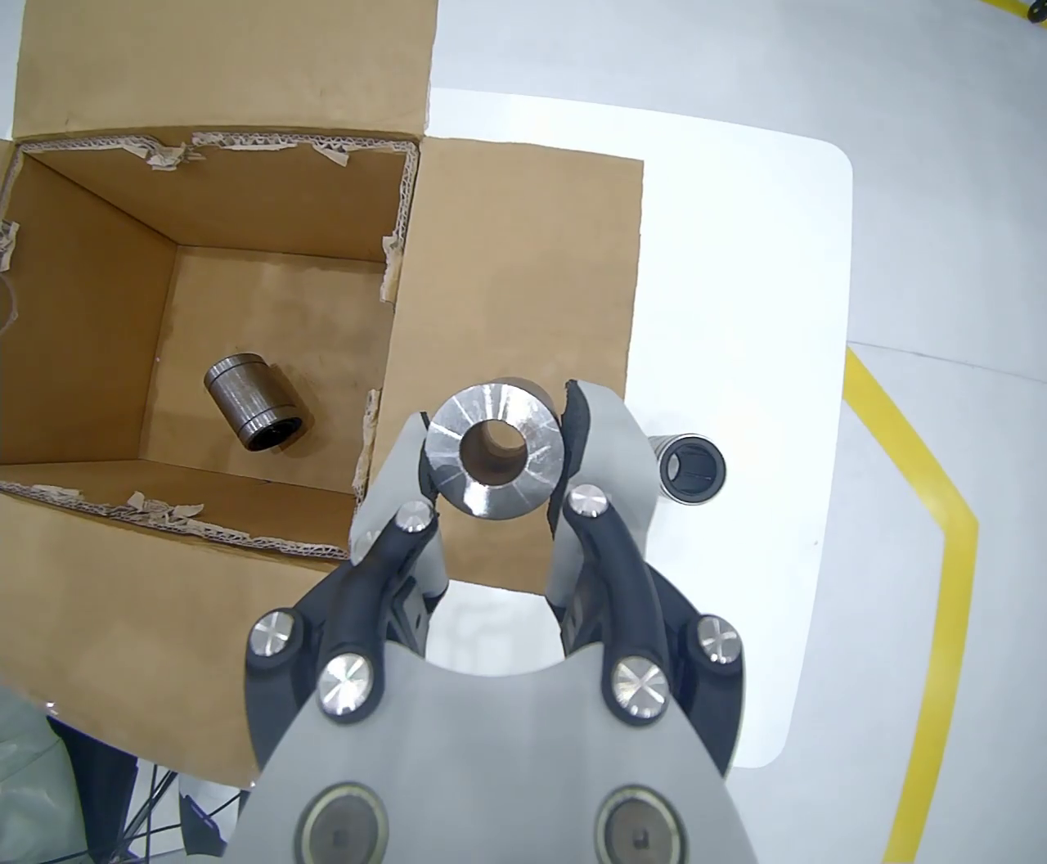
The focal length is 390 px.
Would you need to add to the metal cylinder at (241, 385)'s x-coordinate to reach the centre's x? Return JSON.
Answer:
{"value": "yes"}
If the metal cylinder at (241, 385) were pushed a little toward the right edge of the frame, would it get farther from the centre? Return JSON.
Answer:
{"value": "no"}
